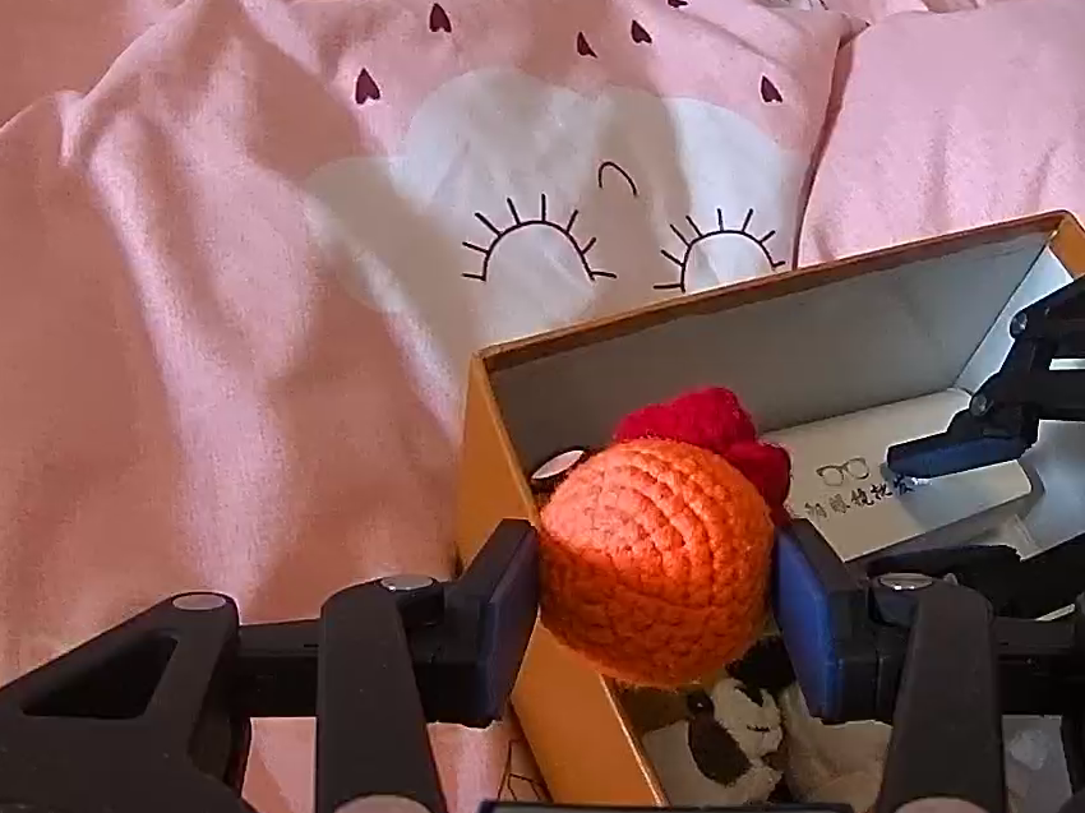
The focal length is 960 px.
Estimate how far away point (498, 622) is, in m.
0.115
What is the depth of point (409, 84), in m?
0.364
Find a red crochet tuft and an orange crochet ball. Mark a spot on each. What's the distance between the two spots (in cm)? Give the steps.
Red crochet tuft: at (701, 423), depth ≈ 17.0 cm
Orange crochet ball: at (656, 563), depth ≈ 14.2 cm
Offset across the image ≈ 2.0 cm
Depth offset = 17.0 - 14.2 = 2.8 cm
Distance = √(offset across the image² + depth offset²) = √(2.0² + 2.8²) = 3.4 cm
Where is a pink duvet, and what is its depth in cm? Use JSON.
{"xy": [152, 104], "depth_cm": 30.8}
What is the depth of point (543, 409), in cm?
25.3
